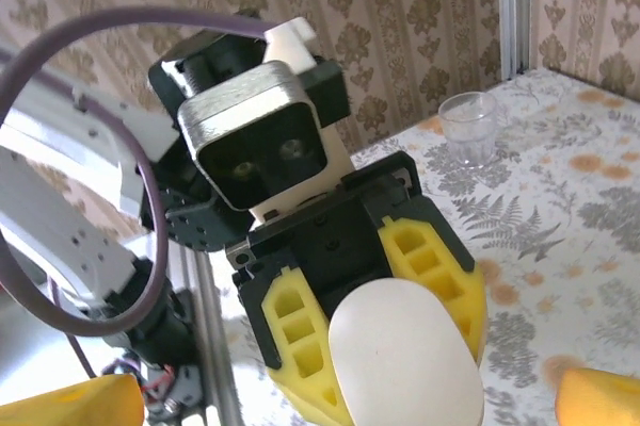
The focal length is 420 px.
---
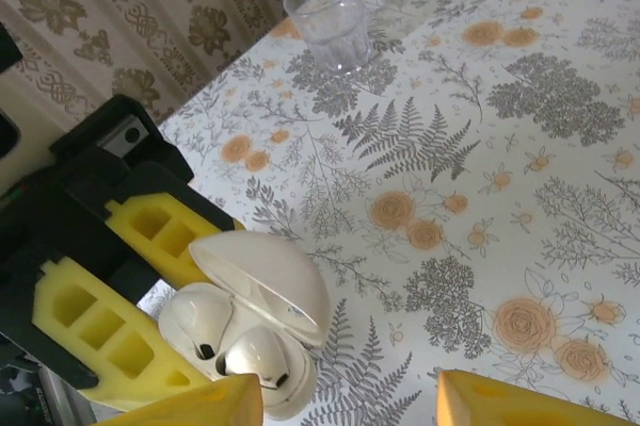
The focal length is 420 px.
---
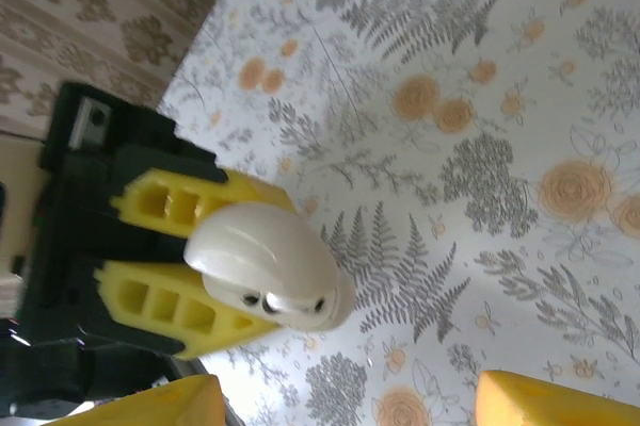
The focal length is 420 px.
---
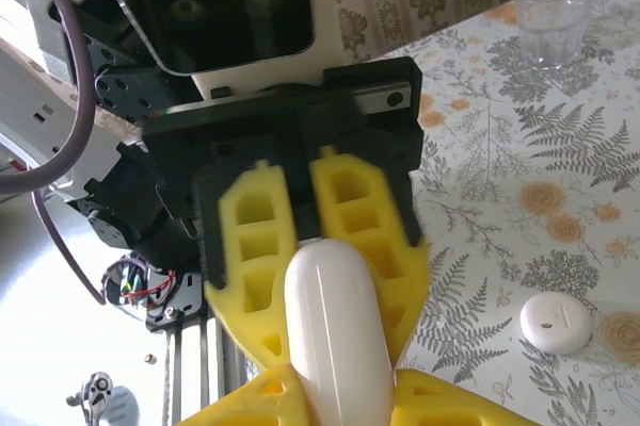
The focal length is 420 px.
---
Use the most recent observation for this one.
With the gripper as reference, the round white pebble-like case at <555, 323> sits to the right.
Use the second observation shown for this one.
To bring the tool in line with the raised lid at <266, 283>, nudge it left.
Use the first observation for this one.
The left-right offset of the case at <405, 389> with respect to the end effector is 1.7 cm right.
